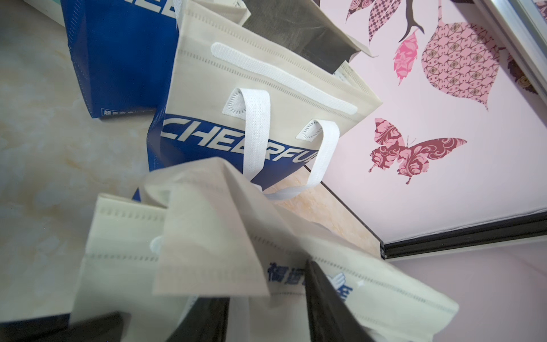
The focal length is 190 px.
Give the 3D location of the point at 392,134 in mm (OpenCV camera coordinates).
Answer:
(294, -65, 448)

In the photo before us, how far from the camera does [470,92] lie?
1.171 feet

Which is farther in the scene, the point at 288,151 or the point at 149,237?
the point at 288,151

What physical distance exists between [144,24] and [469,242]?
776 millimetres

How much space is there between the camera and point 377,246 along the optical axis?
57.3cm

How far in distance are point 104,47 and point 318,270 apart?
29.6cm

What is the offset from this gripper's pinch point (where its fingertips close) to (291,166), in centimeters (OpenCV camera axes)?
(3.5, -4.8, 18.2)

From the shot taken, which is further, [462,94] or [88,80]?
[462,94]

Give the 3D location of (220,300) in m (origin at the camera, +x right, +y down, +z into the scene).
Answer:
(-0.018, 0.050, 0.075)

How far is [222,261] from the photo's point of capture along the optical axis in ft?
0.216

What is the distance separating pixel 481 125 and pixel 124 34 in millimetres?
609

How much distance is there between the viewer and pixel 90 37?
20.4cm

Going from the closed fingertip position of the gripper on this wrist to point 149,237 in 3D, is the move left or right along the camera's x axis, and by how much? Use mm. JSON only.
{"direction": "left", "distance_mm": 48}

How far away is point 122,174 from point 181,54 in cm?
22.8

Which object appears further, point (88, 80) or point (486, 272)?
point (486, 272)

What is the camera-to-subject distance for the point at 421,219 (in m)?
0.542

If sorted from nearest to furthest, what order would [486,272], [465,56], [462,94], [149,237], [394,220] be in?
[149,237], [465,56], [462,94], [486,272], [394,220]

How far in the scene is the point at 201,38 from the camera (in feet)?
0.404

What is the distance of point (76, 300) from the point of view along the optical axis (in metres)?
0.076

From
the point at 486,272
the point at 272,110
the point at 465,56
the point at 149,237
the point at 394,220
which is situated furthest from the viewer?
the point at 394,220

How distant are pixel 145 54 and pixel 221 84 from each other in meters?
0.161

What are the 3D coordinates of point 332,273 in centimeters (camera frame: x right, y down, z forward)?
(3.6, 5.4, 10.3)

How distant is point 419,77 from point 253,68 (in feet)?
1.285

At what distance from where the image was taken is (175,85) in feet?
0.480

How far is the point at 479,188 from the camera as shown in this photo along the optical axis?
44.1cm

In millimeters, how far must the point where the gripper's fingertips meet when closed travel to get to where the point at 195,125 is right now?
141

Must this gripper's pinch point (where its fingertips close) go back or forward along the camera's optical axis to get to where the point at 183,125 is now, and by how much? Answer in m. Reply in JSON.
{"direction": "forward", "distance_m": 0.086}
